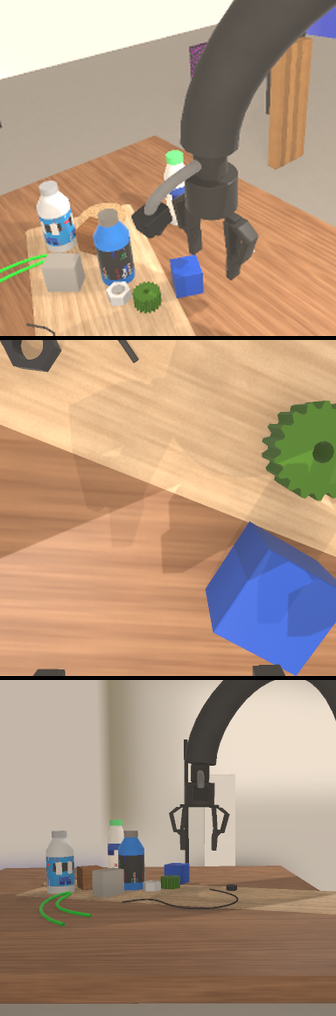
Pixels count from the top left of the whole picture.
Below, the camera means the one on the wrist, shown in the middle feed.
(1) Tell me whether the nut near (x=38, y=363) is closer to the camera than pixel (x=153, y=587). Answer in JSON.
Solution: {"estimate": true}
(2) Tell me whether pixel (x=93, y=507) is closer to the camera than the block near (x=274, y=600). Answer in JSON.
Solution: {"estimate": false}
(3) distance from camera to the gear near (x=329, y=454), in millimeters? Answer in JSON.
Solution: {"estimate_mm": 161}
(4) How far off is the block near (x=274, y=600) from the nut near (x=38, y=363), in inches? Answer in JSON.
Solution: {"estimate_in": 5.4}
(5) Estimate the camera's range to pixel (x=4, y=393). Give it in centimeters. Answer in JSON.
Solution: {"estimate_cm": 17.7}
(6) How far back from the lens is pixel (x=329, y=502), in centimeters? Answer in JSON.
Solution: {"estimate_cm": 18.6}
